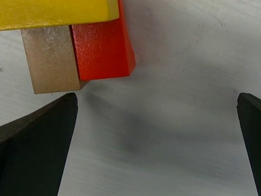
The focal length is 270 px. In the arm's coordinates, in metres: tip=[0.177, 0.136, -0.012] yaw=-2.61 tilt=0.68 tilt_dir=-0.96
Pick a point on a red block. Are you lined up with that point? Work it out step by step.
Red block: at (98, 30)
Spot straight below the gripper: (159, 90)
Gap right in the picture: about -0.028 m
Gap up in the picture: about 0.036 m
Picture right, in the arm's axes = (cos(yaw), sin(yaw)) = (cos(-2.61), sin(-2.61)) = (-0.862, -0.507)
Picture up, in the arm's axes = (-sin(yaw), cos(yaw)) = (0.507, -0.862)
Move = gap right * picture right + gap up * picture up = -0.028 * (-0.862, -0.507) + 0.036 * (0.507, -0.862) = (0.042, -0.017) m
Goal = tip + move = (0.177, 0.136) + (0.042, -0.017) = (0.219, 0.119) m
Length of the move = sqrt(0.042^2 + (-0.017)^2) = 0.045 m
Lined up (within 0.02 m)? 0.045 >= 0.02, so no
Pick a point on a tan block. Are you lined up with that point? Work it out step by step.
Tan block: at (43, 51)
Spot straight below the gripper: (159, 90)
Gap right in the picture: about -0.055 m
Gap up in the picture: about 0.027 m
Picture right, in the arm's axes = (cos(yaw), sin(yaw)) = (cos(-2.61), sin(-2.61)) = (-0.862, -0.507)
Picture up, in the arm's axes = (-sin(yaw), cos(yaw)) = (0.507, -0.862)
Move = gap right * picture right + gap up * picture up = -0.055 * (-0.862, -0.507) + 0.027 * (0.507, -0.862) = (0.061, 0.005) m
Goal = tip + move = (0.177, 0.136) + (0.061, 0.005) = (0.238, 0.141) m
Length of the move = sqrt(0.061^2 + 0.005^2) = 0.061 m
Lined up (within 0.02 m)? 0.061 >= 0.02, so no
